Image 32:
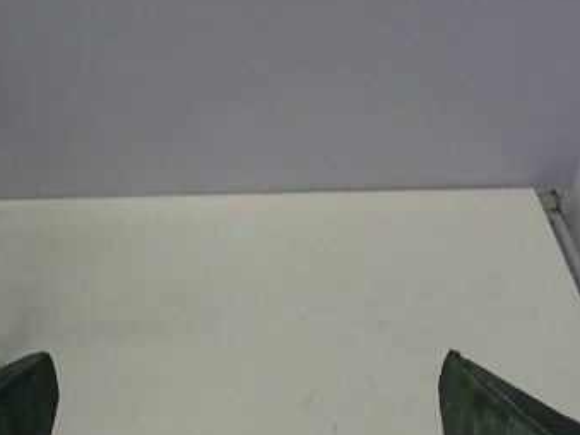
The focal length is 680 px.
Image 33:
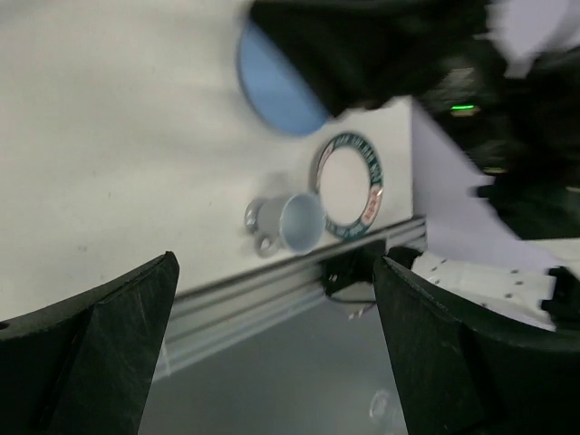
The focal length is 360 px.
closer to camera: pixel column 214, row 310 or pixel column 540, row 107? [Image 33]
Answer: pixel column 540, row 107
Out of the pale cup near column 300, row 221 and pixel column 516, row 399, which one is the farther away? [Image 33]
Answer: pale cup near column 300, row 221
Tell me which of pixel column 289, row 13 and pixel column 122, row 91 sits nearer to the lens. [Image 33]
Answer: pixel column 289, row 13
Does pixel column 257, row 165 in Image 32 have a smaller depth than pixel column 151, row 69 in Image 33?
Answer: nope
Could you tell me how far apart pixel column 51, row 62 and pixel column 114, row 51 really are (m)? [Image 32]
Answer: 0.067
